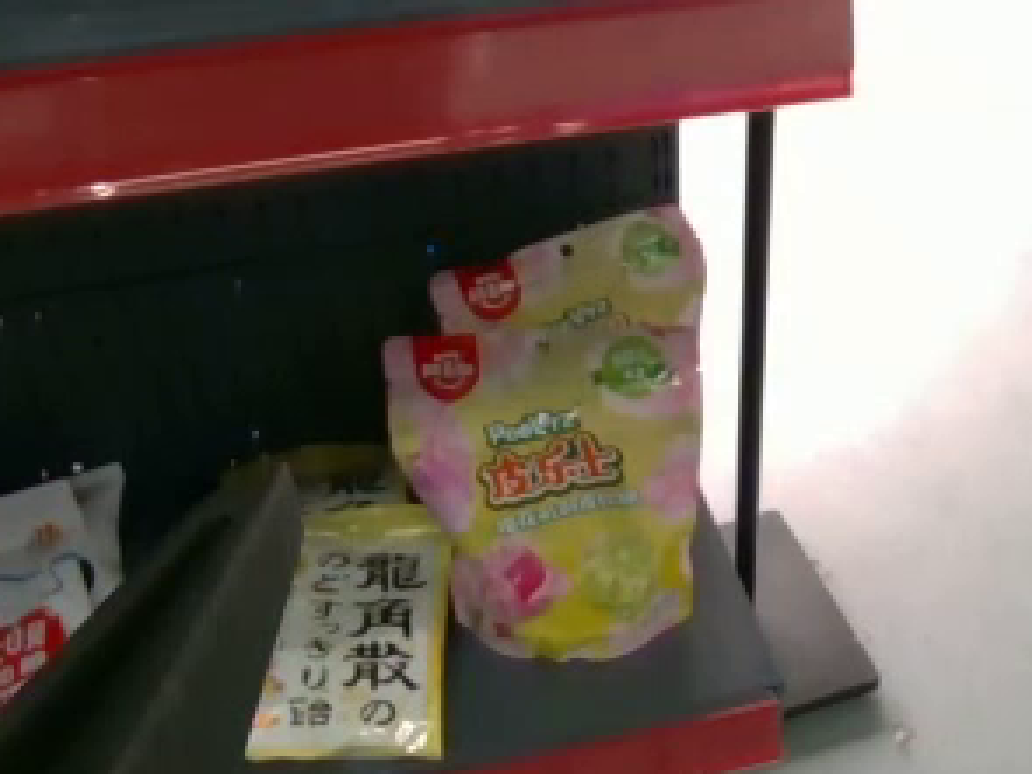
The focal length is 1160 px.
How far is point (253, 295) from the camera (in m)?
0.771
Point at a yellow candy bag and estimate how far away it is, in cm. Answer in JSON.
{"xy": [536, 418], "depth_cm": 63.8}
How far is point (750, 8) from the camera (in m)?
0.385
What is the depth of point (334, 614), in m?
0.723
